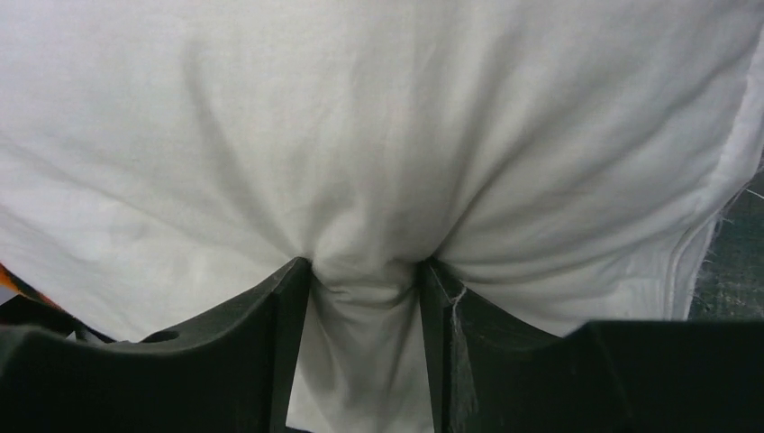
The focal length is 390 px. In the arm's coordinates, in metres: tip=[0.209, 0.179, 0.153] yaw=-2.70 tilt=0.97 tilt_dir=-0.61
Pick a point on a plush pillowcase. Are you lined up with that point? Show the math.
Plush pillowcase: pixel (513, 137)
Going straight down, the gripper lands at: (362, 266)
Error right in the image ≈ 0.057 m
Error up in the image ≈ 0.044 m
Image right, in the arm's axes = (cos(yaw), sin(yaw)) = (cos(-2.70), sin(-2.70)) = (-0.904, -0.427)
Image up, in the arm's axes = (-sin(yaw), cos(yaw)) = (0.427, -0.904)
Move = error right × image right + error up × image up = 0.057 × (-0.904, -0.427) + 0.044 × (0.427, -0.904) = (-0.033, -0.064) m
New position = tip + move = (0.209, 0.179) + (-0.033, -0.064) = (0.176, 0.115) m
Length of the move = √((-0.033)² + (-0.064)²) = 0.072 m
Lined up (within 0.02 m)? 0.072 ≥ 0.02, so no
